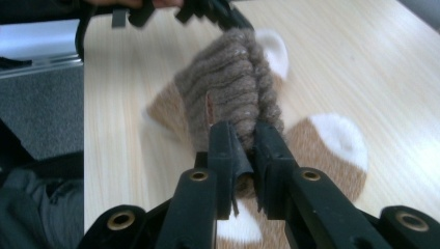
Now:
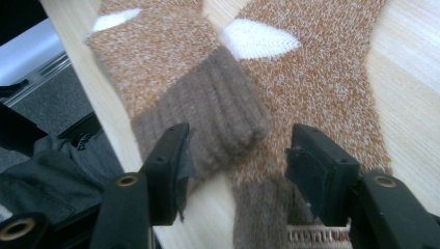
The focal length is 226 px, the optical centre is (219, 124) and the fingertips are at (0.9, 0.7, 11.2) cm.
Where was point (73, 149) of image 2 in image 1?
[44, 199]
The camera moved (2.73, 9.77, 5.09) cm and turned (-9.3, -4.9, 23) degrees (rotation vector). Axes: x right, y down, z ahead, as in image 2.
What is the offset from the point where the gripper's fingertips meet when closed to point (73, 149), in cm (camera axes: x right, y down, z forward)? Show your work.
Match in image 1: (44, 199)
Lens distortion: small
Corrected for the turn = (44, 199) rotated by (9.3, 4.9, -23) degrees = (112, 209)
Shift in y = 209 − 149 = 60 px
Pixels from centre = 209 − 124 = 85 px
Depth = (focal length × move down − pixels from centre × move ahead) ÷ shift = (226 × 9.77 − 85 × 5.09) ÷ 60 = (2208.02 − 432.65) ÷ 60 = 1775.37 ÷ 60 = 29.6 cm
Right of the camera ≈ -19.3 cm
Down from the camera ≈ 3.4 cm
Offset = (right, down, depth) − fingertips = (-19.3, 3.4, 29.6) − (0.9, 0.7, 11.2) = (-20.2, 2.7, 18.4) cm
Is that point where the fingertips would close? no
